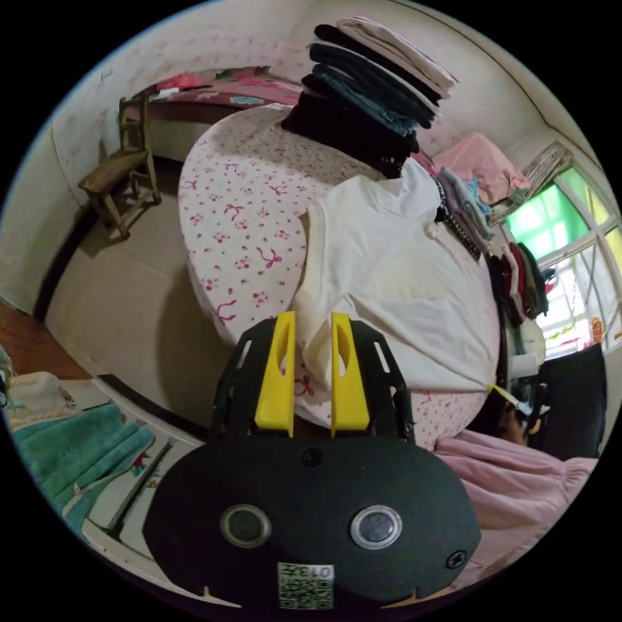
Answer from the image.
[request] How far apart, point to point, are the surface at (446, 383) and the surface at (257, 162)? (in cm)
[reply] ~58.6 cm
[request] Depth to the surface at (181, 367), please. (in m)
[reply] ~0.830 m
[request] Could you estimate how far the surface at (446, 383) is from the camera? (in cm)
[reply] ~29.7 cm
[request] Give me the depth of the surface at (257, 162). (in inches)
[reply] ~10.9 in
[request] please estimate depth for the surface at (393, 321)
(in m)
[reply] ~0.276 m
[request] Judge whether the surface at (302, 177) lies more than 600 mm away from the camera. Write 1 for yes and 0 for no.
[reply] 0
